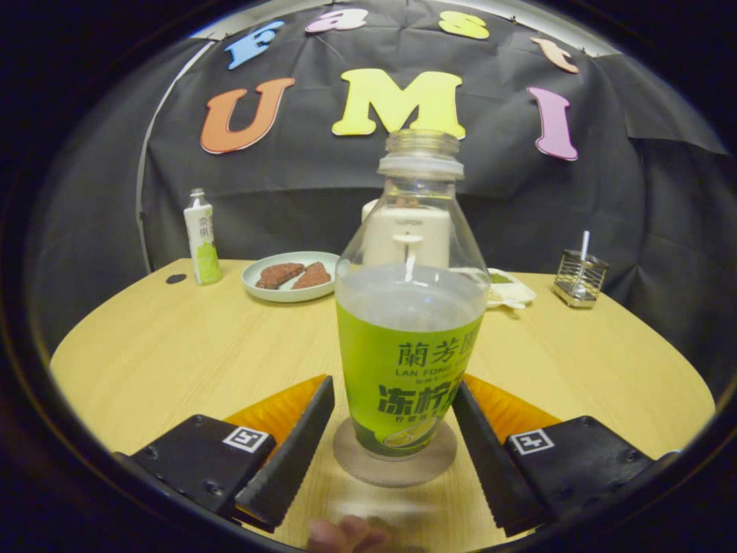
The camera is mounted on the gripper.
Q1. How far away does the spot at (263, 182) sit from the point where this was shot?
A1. 55.1 centimeters.

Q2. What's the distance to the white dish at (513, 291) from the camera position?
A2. 38.0 centimeters.

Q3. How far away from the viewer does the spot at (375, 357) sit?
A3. 8.9 centimeters.

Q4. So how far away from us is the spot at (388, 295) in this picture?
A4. 8.4 centimeters.

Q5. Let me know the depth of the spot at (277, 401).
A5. 10.8 centimeters.

